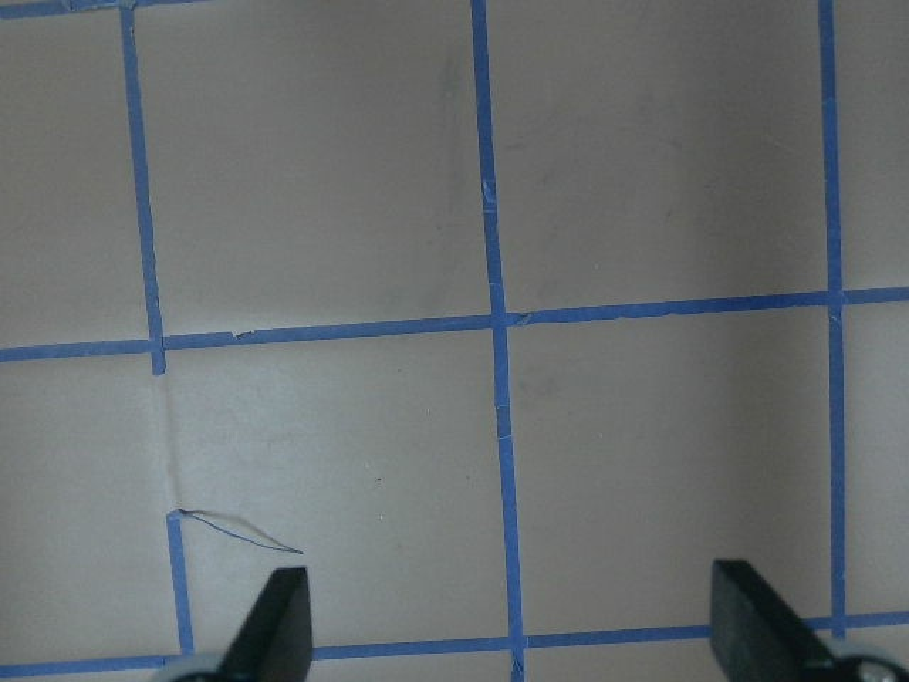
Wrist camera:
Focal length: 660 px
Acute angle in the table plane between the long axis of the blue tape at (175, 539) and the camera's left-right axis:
86°
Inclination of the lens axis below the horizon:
85°
